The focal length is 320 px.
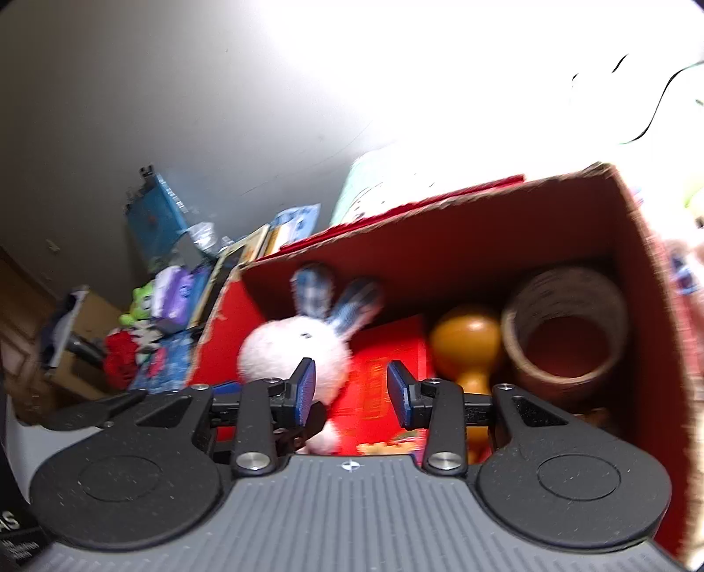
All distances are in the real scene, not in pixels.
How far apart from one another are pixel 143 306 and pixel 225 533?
3.103ft

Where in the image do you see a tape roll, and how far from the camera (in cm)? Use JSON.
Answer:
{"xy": [563, 326], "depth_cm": 20.7}

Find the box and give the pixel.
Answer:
(638, 308)

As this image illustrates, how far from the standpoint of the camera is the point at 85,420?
123mm

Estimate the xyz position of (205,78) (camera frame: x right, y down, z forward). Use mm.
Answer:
(-284, -402, 498)

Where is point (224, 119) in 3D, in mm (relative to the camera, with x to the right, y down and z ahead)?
(-260, -336, 572)

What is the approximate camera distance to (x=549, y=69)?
0.38 metres

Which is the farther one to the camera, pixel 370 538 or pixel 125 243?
pixel 125 243

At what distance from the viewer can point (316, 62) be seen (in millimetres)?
465

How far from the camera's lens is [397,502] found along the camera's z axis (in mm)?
46

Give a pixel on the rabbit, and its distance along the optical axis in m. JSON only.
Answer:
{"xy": [291, 352], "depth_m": 0.206}

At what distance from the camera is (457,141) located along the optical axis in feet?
1.49

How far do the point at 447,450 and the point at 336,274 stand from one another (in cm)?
19.6

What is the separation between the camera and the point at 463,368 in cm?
20.3

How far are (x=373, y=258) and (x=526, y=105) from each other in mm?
415

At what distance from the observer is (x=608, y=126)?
0.947ft

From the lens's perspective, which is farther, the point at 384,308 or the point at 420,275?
the point at 384,308

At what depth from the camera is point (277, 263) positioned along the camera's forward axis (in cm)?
25.6

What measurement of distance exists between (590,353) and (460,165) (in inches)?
12.41

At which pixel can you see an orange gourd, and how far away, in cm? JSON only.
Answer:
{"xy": [467, 343], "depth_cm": 20.1}

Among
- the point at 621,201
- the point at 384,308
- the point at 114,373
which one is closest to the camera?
the point at 621,201
